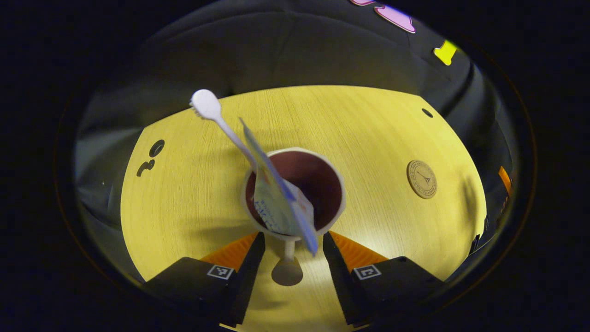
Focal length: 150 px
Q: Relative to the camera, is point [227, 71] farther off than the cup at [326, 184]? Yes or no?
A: yes
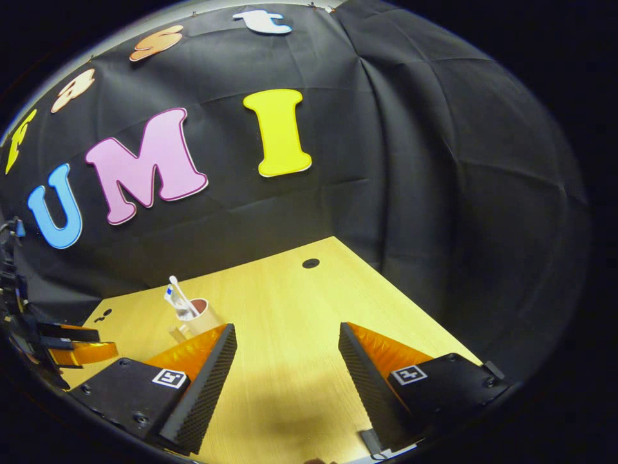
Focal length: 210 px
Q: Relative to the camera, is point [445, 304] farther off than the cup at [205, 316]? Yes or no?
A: yes
